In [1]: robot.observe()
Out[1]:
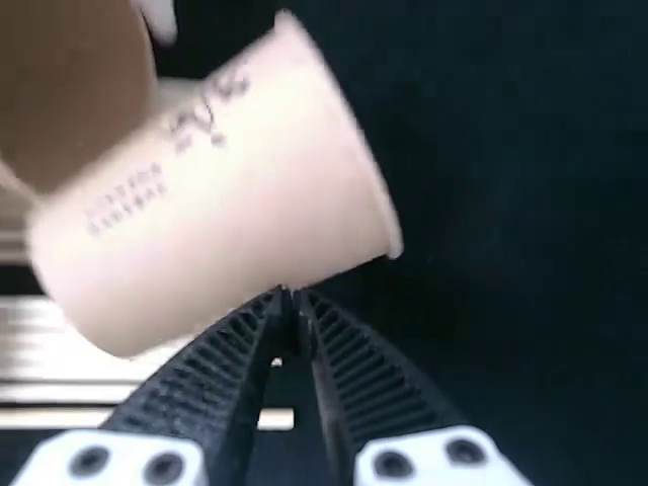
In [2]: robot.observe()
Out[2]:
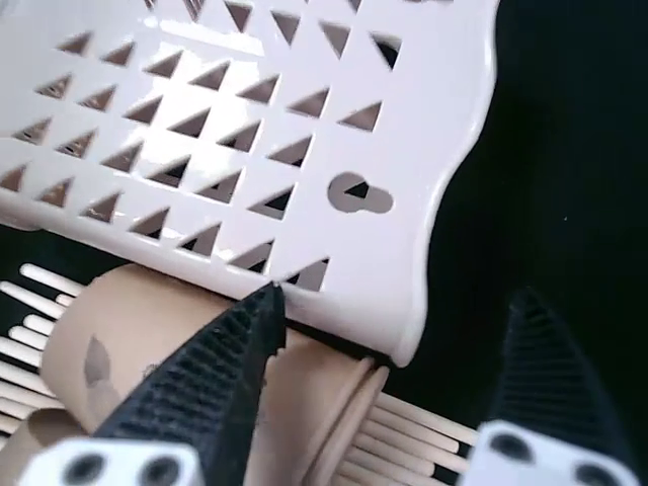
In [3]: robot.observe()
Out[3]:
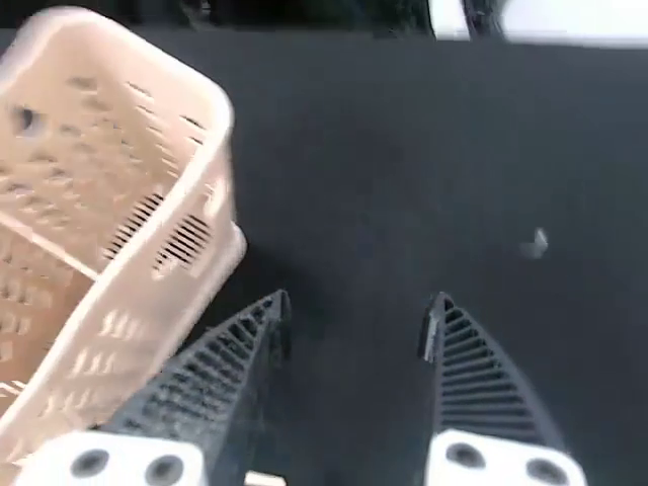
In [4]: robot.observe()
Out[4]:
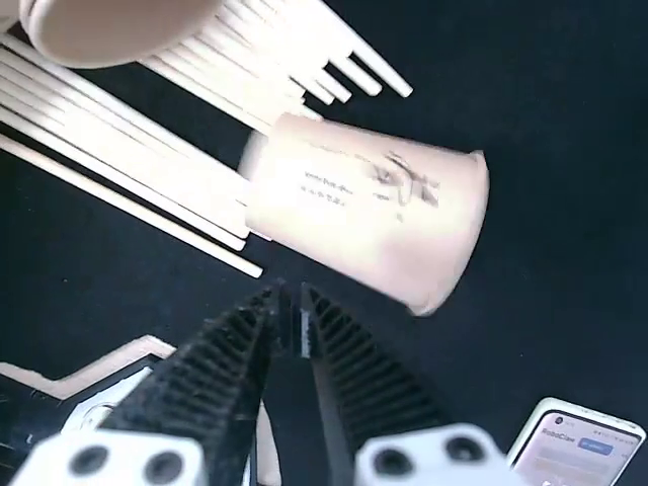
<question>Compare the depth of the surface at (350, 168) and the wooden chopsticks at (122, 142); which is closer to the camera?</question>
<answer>The surface at (350, 168).</answer>
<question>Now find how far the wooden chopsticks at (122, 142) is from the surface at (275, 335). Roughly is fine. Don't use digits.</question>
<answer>Fifteen centimetres.</answer>
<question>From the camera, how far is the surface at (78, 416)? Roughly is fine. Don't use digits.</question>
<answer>Twenty-five centimetres.</answer>
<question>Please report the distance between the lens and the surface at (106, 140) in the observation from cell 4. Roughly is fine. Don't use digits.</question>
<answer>Twenty-two centimetres.</answer>
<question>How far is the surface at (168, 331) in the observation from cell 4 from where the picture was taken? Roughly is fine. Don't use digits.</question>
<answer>Twenty-five centimetres.</answer>
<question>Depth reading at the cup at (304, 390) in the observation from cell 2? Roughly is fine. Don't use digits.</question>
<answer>Fourteen centimetres.</answer>
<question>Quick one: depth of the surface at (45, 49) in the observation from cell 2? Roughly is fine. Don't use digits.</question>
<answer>Sixteen centimetres.</answer>
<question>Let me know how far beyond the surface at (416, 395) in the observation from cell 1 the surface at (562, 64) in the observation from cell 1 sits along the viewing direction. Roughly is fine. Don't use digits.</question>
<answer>Nine centimetres.</answer>
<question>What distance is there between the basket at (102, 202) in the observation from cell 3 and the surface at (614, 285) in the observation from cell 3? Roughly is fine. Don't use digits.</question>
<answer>Thirty-one centimetres.</answer>
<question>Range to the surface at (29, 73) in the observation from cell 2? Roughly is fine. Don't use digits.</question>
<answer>Sixteen centimetres.</answer>
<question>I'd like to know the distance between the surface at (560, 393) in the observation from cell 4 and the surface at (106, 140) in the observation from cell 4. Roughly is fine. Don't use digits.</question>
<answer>Twenty-nine centimetres.</answer>
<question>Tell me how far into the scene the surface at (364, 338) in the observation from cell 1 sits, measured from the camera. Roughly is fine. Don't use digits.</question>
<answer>Eleven centimetres.</answer>
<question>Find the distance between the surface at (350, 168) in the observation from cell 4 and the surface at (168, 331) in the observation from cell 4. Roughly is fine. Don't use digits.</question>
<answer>Fourteen centimetres.</answer>
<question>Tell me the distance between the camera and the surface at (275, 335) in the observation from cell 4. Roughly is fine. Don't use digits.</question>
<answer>Twelve centimetres.</answer>
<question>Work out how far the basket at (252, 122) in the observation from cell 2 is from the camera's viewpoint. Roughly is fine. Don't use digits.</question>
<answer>Fifteen centimetres.</answer>
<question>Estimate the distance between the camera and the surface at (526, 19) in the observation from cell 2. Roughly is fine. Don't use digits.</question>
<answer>Twenty centimetres.</answer>
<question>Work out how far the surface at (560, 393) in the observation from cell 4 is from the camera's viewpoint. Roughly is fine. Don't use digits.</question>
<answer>Twenty-eight centimetres.</answer>
